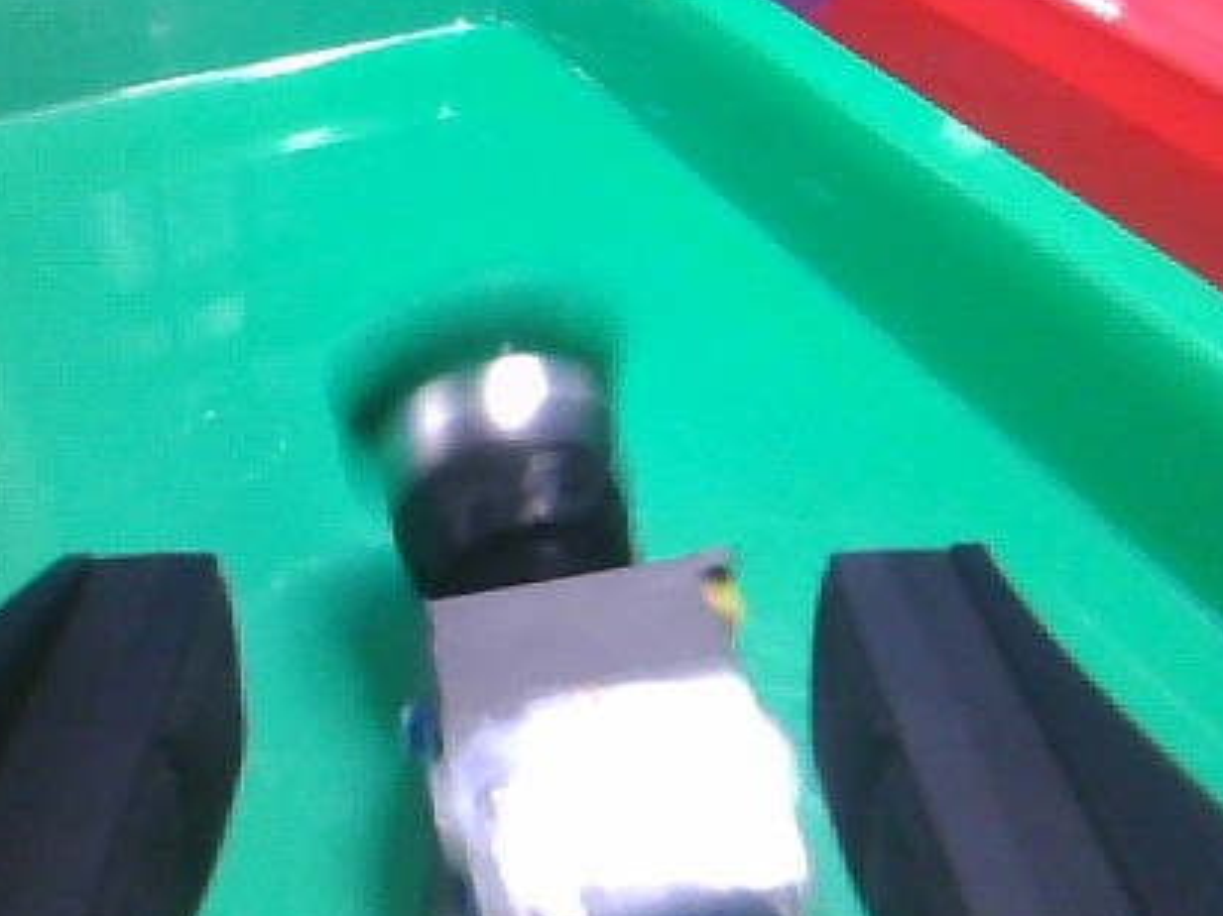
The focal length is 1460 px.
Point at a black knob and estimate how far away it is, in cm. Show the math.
Position in the image: (513, 474)
Edges: (387, 488), (613, 450)
Apparent size = sqrt((613 - 387)^2 + (488 - 450)^2) = 229 px
True size: about 3.0 cm
Depth = focal length * true size / apparent size = 1460 * 3.0 / 229 = 19.1 cm
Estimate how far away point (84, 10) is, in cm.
30.1
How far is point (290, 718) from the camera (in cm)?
18.7
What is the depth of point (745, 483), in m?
0.22
